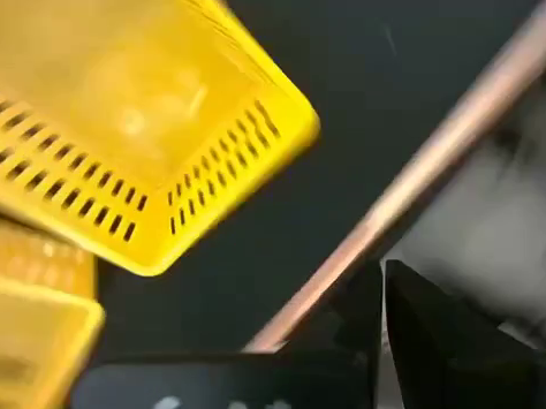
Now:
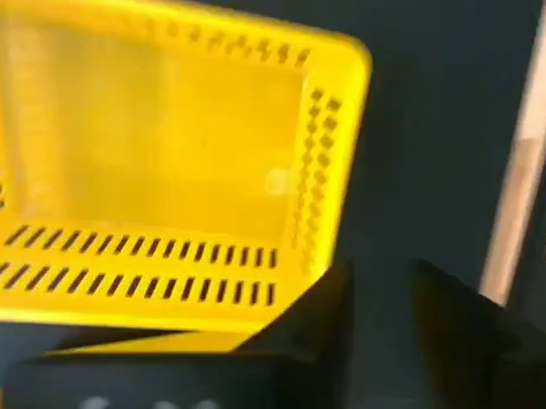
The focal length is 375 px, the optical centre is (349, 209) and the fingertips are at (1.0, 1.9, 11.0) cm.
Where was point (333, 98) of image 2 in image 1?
[274, 126]
